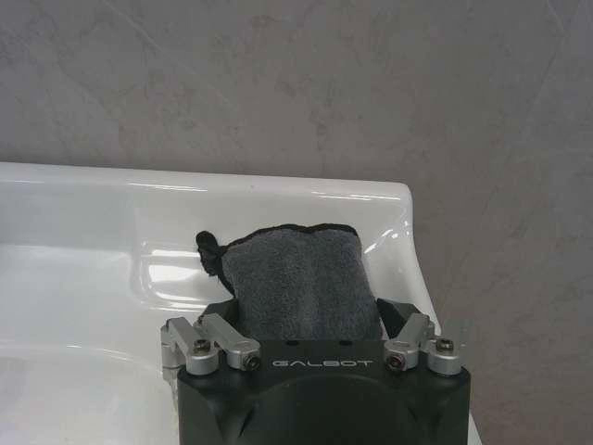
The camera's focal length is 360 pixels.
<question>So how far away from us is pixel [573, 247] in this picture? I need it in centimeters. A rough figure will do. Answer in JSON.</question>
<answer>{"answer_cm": 35}</answer>
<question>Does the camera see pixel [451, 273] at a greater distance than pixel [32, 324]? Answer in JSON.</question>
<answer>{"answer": true}</answer>
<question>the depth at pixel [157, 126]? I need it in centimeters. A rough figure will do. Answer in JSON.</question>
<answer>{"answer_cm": 28}</answer>
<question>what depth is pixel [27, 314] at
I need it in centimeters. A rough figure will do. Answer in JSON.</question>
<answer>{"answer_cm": 26}</answer>
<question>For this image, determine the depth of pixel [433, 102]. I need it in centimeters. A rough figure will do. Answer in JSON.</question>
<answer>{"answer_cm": 27}</answer>
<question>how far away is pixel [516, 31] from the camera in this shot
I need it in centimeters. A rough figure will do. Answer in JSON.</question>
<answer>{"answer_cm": 24}</answer>
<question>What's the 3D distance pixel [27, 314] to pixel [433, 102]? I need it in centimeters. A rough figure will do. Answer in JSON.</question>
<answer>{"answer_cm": 34}</answer>
